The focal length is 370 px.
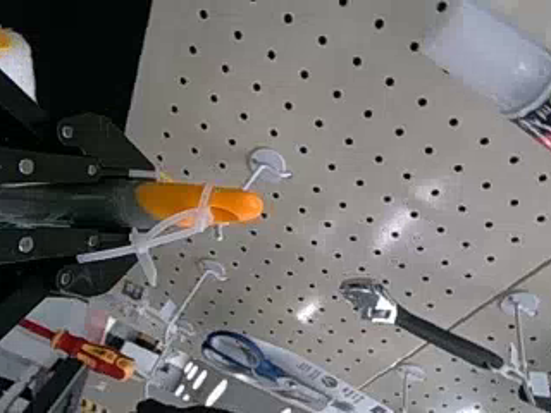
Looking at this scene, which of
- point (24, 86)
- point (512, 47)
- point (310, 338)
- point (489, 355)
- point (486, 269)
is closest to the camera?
point (512, 47)

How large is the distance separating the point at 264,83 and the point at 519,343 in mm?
317

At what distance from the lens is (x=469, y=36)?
0.159m

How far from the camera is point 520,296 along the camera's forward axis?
1.132ft

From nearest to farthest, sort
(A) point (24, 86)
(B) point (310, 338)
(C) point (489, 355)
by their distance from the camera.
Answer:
(A) point (24, 86) < (C) point (489, 355) < (B) point (310, 338)

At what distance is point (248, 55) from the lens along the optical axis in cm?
29.0

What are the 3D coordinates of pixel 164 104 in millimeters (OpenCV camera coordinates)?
(-97, -91, 336)

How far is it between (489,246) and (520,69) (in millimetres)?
214

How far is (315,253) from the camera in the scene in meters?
0.391

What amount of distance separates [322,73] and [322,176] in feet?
0.300

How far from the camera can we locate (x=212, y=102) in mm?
322

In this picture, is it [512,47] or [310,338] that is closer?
[512,47]

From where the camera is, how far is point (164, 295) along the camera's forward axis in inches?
20.10

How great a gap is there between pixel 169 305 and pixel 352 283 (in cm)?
20.8

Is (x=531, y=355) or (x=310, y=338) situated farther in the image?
(x=310, y=338)

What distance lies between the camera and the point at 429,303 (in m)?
0.388

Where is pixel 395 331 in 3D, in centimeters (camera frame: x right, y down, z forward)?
(14.1, 14.7, 42.8)

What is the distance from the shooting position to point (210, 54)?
0.298 meters

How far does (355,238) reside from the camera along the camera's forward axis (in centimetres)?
36.4

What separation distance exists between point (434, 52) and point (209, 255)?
33.5 centimetres

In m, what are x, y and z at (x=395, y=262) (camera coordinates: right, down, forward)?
(0.121, 0.057, 0.367)

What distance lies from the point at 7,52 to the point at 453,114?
0.298m

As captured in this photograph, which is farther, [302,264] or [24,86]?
[302,264]
